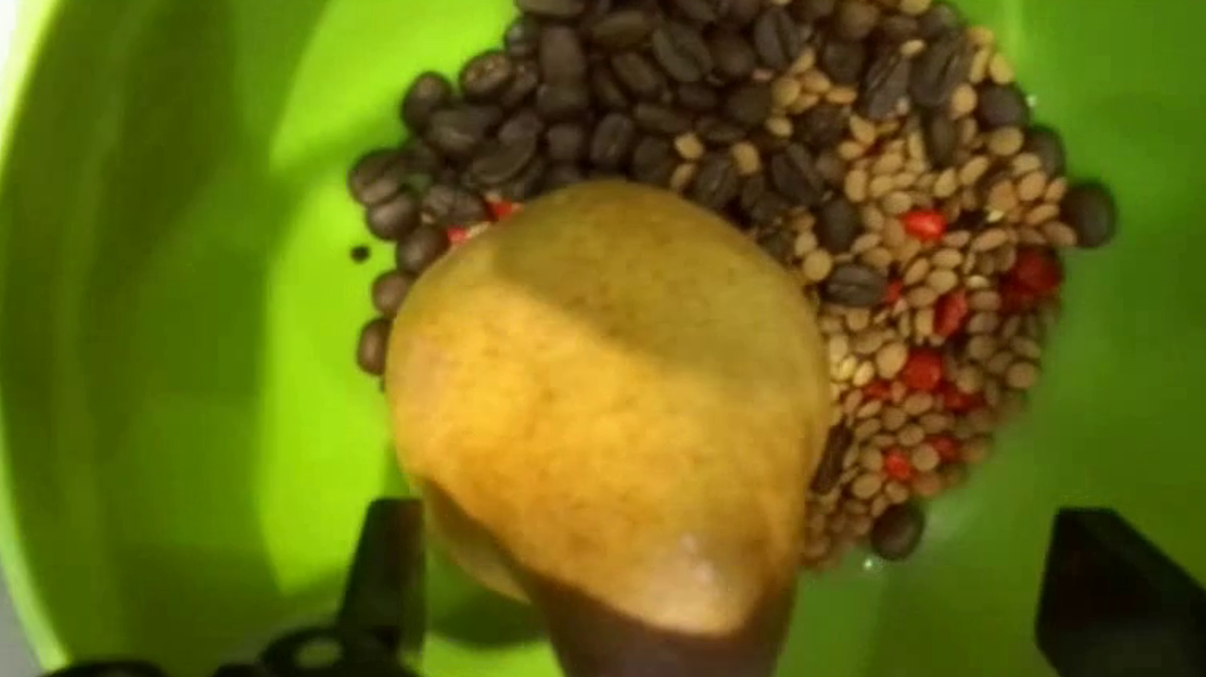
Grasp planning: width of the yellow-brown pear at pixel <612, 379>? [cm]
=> 6.1 cm
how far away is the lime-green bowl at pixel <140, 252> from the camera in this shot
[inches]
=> 6.5 in
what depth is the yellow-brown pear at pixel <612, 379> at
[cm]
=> 15.1 cm
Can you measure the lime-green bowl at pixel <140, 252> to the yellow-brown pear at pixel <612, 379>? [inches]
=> 2.7 in
